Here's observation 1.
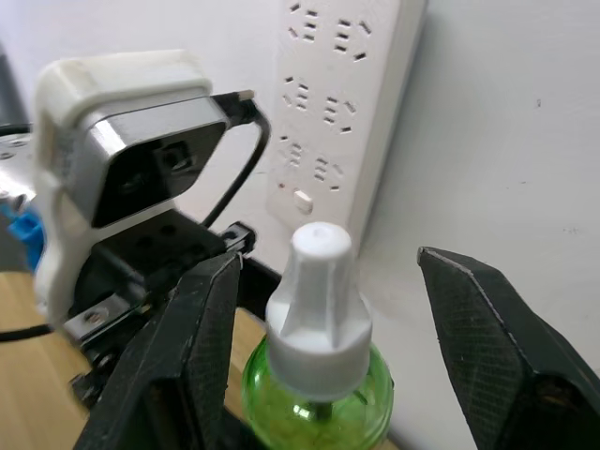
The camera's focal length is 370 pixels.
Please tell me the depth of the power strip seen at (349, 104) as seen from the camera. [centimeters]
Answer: About 21.6 centimeters.
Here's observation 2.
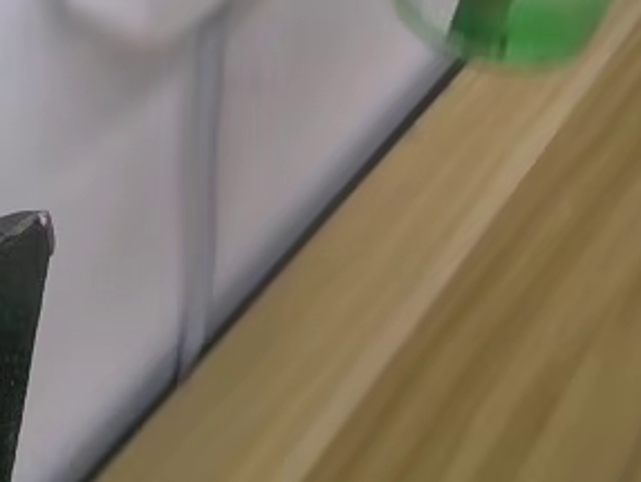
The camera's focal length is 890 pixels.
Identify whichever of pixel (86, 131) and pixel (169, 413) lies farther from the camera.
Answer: Pixel (169, 413).
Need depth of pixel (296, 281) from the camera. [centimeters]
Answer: About 32.7 centimeters.
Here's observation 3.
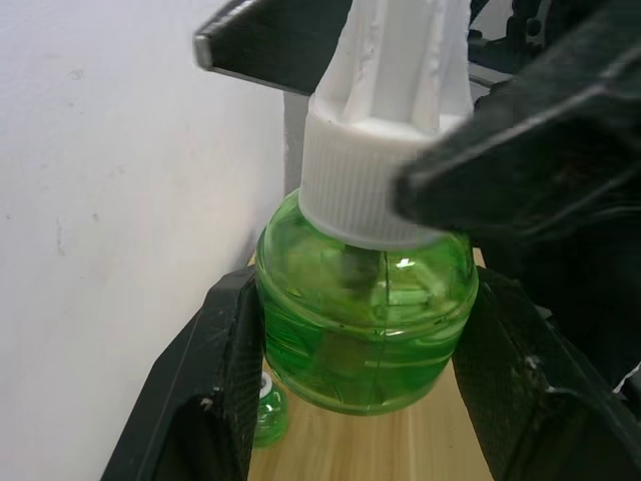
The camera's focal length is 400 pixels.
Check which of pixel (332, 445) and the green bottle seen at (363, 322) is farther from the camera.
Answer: Pixel (332, 445).
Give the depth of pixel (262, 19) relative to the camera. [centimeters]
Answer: About 7.0 centimeters.
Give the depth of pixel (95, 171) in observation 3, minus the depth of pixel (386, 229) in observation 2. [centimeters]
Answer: -11.4 centimeters.
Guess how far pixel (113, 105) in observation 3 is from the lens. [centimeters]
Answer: About 24.1 centimeters.
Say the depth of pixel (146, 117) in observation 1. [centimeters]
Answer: About 10.0 centimeters.
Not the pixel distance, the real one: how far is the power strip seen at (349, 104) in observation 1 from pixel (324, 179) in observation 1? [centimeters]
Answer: About 5.6 centimeters.
